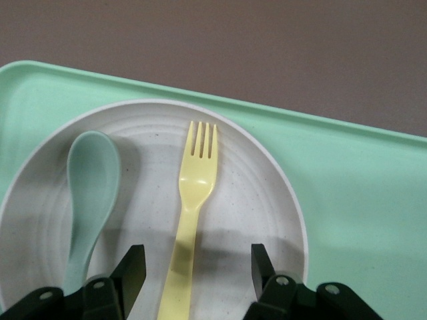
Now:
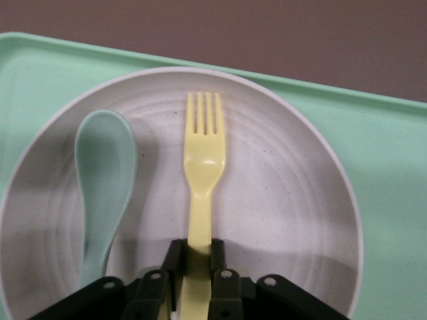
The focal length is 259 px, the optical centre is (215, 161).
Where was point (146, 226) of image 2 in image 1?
[126, 230]
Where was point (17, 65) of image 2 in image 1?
[28, 87]
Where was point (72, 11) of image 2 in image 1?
[78, 43]
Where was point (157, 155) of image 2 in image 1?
[140, 170]
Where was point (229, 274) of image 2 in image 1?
on the gripper
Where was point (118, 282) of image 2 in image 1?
on the gripper
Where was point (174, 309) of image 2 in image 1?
on the gripper
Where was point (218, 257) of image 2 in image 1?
on the gripper
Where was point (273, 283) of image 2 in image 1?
on the gripper
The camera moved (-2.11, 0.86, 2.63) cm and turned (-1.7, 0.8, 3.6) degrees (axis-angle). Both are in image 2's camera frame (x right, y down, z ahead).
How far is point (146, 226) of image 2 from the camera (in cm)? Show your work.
In image 1: (126, 230)
Lens distortion: small
Corrected for the turn = (126, 230) rotated by (1.7, -0.8, -3.6) degrees = (127, 228)
Parallax in x = 127 - 146 = -19 px
Pixels from centre = 127 - 215 = -88 px
Depth = (focal length · move right - pixels from centre · move ahead) / parallax = (259 · (-2.11) - (-88) · 2.63) / (-19) = (-546.49 - (-231.44)) / (-19) = -315.05 / (-19) = 16.6 cm
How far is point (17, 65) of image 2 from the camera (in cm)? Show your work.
In image 1: (28, 87)
Lens distortion: small
Corrected for the turn = (28, 87) rotated by (1.7, -0.8, -3.6) degrees = (16, 90)
Parallax in y = 90 - 65 = 25 px
Pixels from centre = 90 - 161 = -71 px
Depth = (focal length · move down - pixels from centre · move ahead) / parallax = (259 · 0.86 - (-71) · 2.63) / 25 = (222.74 - (-186.73)) / 25 = 409.47 / 25 = 16.4 cm
